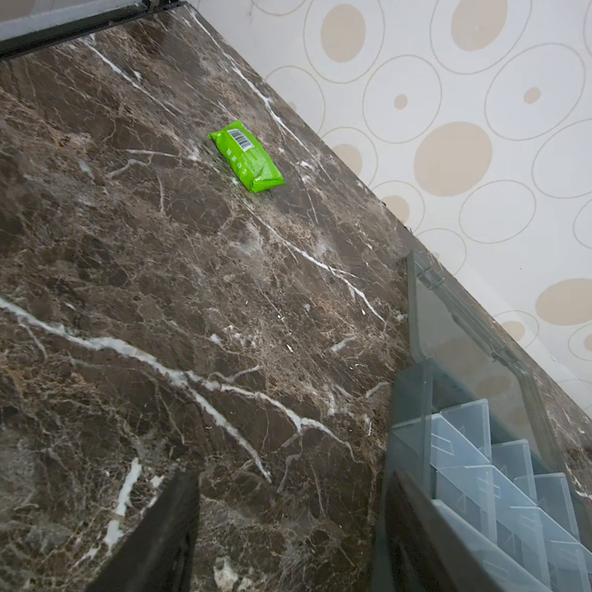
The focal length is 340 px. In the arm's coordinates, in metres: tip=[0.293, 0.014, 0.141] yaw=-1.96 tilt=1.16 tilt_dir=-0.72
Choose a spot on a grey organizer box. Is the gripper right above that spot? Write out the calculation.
Grey organizer box: at (471, 444)
Going straight down, the gripper lands at: (138, 517)
Error right in the picture: about 0.251 m
Error up in the picture: about 0.053 m
Picture right, in the arm's axes = (cos(yaw), sin(yaw)) = (cos(-1.96), sin(-1.96)) = (-0.379, -0.925)
Picture up, in the arm's axes = (-sin(yaw), cos(yaw)) = (0.925, -0.379)
Move = error right * picture right + error up * picture up = 0.251 * (-0.379, -0.925) + 0.053 * (0.925, -0.379) = (-0.046, -0.252) m
Target = tip + move = (0.293, 0.014) + (-0.046, -0.252) = (0.247, -0.238) m
Distance to move = sqrt((-0.046)^2 + (-0.252)^2) = 0.256 m
Lined up (within 0.02 m)? 0.256 >= 0.02, so no
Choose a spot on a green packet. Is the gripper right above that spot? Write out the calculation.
Green packet: at (248, 159)
Going straight down, the gripper lands at: (138, 517)
Error right in the picture: about 0.032 m
Error up in the picture: about 0.283 m
Picture right, in the arm's axes = (cos(yaw), sin(yaw)) = (cos(-1.96), sin(-1.96)) = (-0.379, -0.925)
Picture up, in the arm's axes = (-sin(yaw), cos(yaw)) = (0.925, -0.379)
Move = error right * picture right + error up * picture up = 0.032 * (-0.379, -0.925) + 0.283 * (0.925, -0.379) = (0.250, -0.137) m
Target = tip + move = (0.293, 0.014) + (0.250, -0.137) = (0.543, -0.123) m
Distance to move = sqrt(0.250^2 + (-0.137)^2) = 0.285 m
Lined up (within 0.02 m)? 0.285 >= 0.02, so no
